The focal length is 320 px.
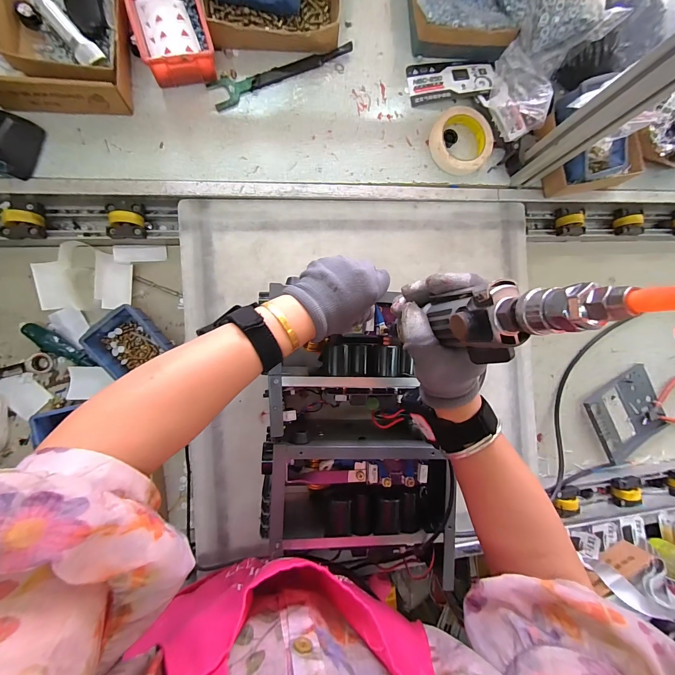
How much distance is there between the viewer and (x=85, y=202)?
19.99 inches

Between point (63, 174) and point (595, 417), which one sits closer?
point (63, 174)

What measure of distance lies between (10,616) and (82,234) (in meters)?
0.532

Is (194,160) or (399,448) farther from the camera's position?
(194,160)

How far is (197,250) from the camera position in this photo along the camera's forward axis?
0.494 meters

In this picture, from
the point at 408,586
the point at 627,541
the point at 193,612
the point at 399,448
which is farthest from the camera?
the point at 408,586

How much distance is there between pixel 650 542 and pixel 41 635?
89.7 centimetres

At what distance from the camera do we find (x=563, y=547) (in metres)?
0.275

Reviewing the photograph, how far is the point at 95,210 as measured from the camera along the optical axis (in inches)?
20.01

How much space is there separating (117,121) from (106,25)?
119mm

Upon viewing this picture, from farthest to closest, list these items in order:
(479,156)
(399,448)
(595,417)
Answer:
1. (595,417)
2. (479,156)
3. (399,448)

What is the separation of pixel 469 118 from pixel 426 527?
0.652 meters

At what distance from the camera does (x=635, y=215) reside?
64.0cm

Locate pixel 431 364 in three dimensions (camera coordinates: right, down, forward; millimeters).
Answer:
(74, 21, 248)

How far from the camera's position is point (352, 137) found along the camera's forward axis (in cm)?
52.4

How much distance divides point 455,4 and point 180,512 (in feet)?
3.083

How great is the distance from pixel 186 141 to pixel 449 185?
0.433m

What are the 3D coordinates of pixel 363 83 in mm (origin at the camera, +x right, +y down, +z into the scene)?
(43, -426, 529)

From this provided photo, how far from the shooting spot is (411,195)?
1.766ft

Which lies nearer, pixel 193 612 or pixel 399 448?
pixel 193 612

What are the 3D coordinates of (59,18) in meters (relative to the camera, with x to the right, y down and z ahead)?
(-0.364, -0.419, 0.415)

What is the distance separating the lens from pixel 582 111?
0.422 metres

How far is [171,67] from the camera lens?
1.479 ft
